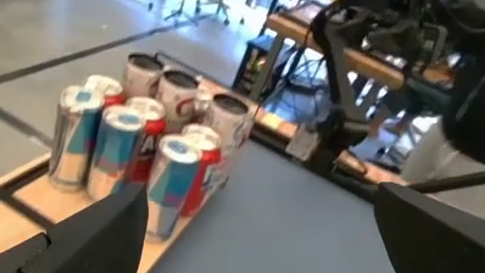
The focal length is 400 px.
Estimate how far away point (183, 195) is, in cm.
48.1
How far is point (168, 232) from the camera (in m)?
0.505
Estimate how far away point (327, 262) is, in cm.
64.6
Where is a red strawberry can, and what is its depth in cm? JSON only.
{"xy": [104, 84], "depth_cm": 53.0}
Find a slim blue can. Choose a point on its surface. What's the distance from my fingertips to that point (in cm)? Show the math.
Where the fingertips would meet: pixel (261, 201), depth ≈ 11.0 cm
Slim blue can: pixel (79, 109), depth ≈ 47.0 cm
Forward = object depth - fingertip depth = 47.0 - 11.0 = 36.0 cm
Right of the fingertips ≈ -18.4 cm
Down from the fingertips ≈ -4.7 cm
Total distance = √(forward² + right² + down²) = √(36.0² + (-18.4)² + (-4.7)²) = 40.7 cm
